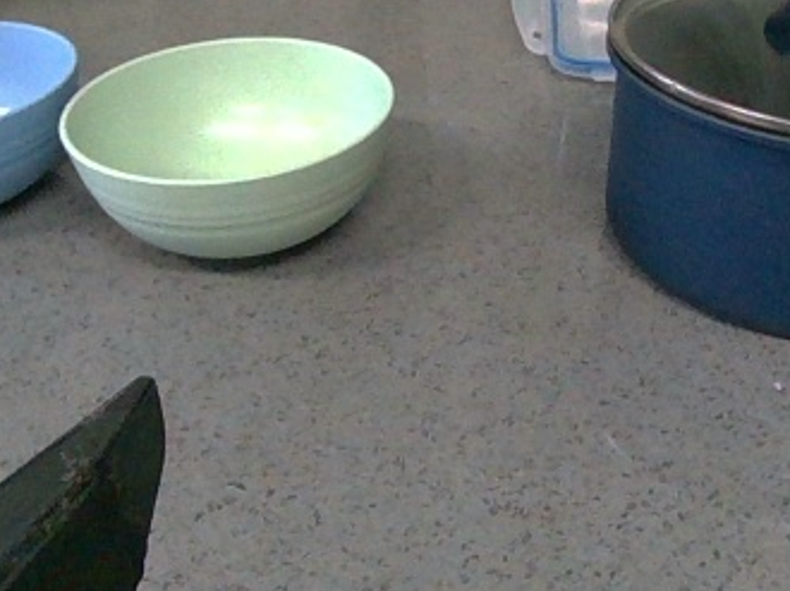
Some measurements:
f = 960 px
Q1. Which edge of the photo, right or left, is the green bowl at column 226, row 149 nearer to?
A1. left

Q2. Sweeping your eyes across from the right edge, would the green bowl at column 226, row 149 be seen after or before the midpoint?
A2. after

